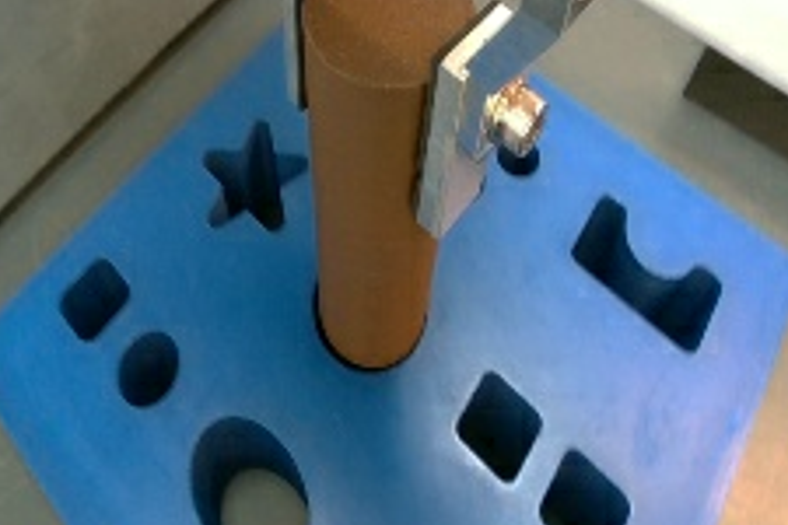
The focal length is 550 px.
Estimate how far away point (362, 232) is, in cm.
15.4
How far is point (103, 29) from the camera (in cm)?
30.8
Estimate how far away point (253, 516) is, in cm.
22.5
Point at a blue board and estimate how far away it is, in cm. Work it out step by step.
Position in the image: (537, 495)
Opposite edges: (43, 272), (718, 507)
Size in pixels = √((718 − 43)² + (507 − 272)²) = 715 px
Actual size ≈ 25.0 cm
Depth = focal length × actual size ÷ size in pixels = 550 × 25.0 ÷ 715 = 19.2 cm
